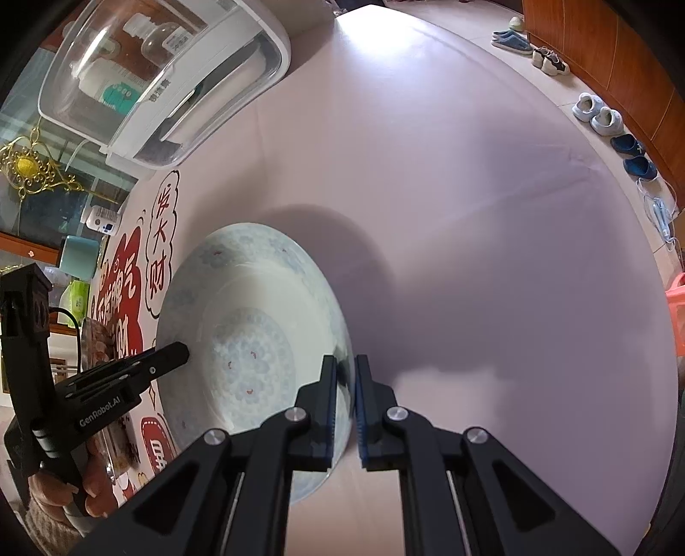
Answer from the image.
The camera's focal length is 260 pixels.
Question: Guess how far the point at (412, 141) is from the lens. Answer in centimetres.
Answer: 14.2

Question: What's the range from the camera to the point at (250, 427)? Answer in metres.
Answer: 0.150

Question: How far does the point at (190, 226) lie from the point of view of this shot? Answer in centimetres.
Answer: 23.2

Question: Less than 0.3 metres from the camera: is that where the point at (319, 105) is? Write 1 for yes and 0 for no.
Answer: 1

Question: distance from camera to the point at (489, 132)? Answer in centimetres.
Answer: 12.1

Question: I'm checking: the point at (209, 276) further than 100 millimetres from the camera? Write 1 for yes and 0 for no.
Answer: 1

